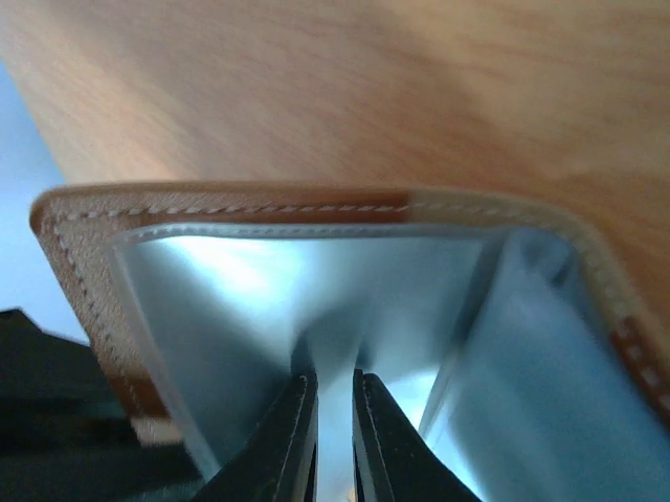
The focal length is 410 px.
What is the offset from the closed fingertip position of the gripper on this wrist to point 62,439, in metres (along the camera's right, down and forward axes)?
(-0.072, 0.017, 0.013)

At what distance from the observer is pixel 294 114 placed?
0.099 meters

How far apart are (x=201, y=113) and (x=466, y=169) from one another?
9.5 centimetres

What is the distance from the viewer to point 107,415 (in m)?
0.114

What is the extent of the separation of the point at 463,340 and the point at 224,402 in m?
0.054

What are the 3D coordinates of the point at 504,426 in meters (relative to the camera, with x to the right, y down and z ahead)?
(0.037, 0.038, 0.088)

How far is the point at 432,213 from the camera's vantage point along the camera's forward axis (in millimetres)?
71

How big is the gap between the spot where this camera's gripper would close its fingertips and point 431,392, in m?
0.024

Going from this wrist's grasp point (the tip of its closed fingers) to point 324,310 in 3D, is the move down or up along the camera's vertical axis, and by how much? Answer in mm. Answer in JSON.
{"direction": "up", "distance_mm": 21}

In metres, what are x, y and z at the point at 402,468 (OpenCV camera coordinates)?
(0.010, 0.030, 0.056)

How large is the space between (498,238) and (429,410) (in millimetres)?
54

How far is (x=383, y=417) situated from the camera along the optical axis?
0.070 m

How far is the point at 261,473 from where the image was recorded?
0.180 ft

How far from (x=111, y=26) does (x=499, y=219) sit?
0.157m

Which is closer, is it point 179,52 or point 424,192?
point 424,192

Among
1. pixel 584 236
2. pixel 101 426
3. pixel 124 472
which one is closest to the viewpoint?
pixel 584 236

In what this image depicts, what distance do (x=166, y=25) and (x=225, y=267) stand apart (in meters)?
0.087

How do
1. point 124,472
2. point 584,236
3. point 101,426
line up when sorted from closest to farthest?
1. point 584,236
2. point 124,472
3. point 101,426

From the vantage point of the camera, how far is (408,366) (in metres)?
0.095

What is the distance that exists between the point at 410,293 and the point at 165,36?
0.108 metres

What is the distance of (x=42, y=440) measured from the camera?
0.106 meters

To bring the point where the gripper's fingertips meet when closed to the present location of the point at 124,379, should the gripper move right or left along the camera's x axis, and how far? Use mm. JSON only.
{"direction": "left", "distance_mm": 45}

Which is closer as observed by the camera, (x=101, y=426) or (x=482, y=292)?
(x=482, y=292)

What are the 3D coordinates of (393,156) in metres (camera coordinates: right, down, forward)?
(0.012, -0.018, 0.083)

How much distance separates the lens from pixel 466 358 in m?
0.088

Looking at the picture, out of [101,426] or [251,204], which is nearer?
[251,204]

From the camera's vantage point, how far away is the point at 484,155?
0.068 meters
